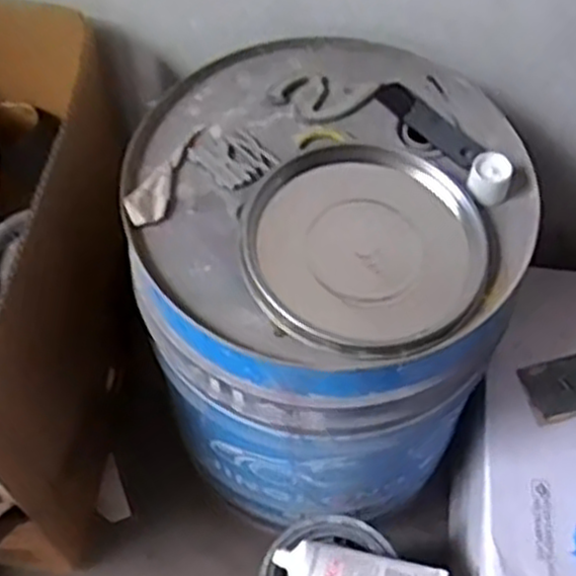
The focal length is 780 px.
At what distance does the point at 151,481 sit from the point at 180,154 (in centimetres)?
37.5

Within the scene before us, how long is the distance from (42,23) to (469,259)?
0.37 metres

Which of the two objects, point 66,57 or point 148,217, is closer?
point 148,217

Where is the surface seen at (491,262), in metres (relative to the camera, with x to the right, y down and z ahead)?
(0.126, -0.014, 0.486)

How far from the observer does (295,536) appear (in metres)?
0.59

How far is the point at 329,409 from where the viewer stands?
47.6cm

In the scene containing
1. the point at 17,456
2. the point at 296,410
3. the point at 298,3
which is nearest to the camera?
the point at 296,410

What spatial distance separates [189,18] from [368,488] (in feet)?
1.27

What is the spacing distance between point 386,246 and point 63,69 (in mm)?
315

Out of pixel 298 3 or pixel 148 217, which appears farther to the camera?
pixel 298 3

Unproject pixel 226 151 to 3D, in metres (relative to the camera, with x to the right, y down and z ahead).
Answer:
(-0.039, -0.085, 0.531)

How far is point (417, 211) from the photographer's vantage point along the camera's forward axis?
504 millimetres

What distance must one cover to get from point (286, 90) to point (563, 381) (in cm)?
32.2

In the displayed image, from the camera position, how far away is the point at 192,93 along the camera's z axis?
0.56 m

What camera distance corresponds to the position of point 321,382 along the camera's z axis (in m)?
0.46

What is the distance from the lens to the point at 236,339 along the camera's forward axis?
0.46m

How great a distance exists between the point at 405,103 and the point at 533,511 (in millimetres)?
316

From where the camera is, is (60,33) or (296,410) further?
(60,33)

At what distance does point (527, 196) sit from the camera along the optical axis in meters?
0.51

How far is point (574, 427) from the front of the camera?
2.044 ft

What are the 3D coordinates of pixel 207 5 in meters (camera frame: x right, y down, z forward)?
(-0.058, -0.202, 0.621)

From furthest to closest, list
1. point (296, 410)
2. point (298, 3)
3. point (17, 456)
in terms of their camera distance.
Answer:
point (298, 3)
point (17, 456)
point (296, 410)

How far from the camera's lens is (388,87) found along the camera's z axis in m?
0.57
